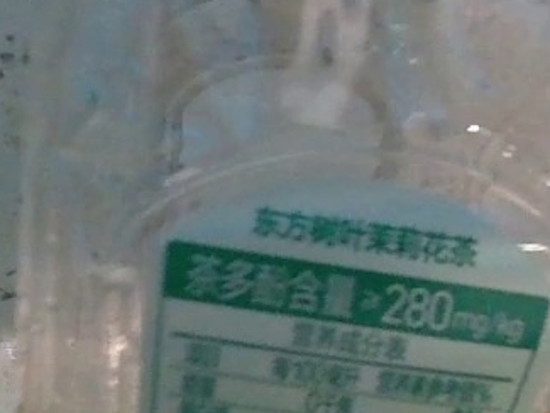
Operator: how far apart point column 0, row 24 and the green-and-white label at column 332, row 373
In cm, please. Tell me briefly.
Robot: Close to 7.1 cm.
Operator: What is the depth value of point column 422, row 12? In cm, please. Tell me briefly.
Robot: I'd say 10.0 cm.
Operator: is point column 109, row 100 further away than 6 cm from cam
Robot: Yep
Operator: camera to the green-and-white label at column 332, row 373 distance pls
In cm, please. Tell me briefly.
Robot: 5.8 cm from the camera.
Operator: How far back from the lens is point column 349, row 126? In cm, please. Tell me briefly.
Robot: I'd estimate 10.1 cm.
